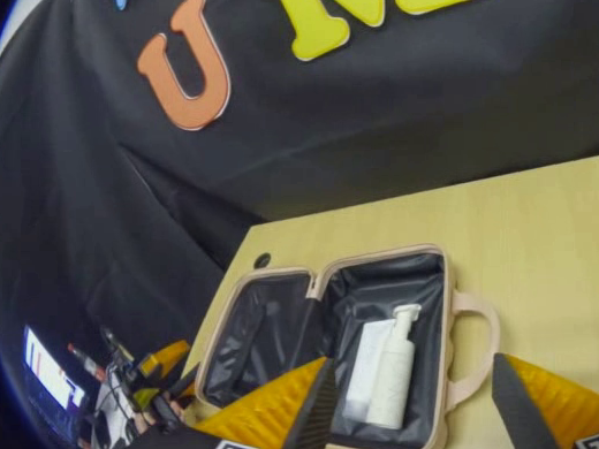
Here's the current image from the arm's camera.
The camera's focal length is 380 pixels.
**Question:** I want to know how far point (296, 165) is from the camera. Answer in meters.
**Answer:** 0.784 m

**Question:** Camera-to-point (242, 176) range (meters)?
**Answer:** 0.888 m

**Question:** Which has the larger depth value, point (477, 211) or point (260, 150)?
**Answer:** point (260, 150)

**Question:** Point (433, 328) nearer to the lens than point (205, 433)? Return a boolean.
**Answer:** false

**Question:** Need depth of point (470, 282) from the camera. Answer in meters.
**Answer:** 0.508 m

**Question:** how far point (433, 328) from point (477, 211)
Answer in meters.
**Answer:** 0.271 m

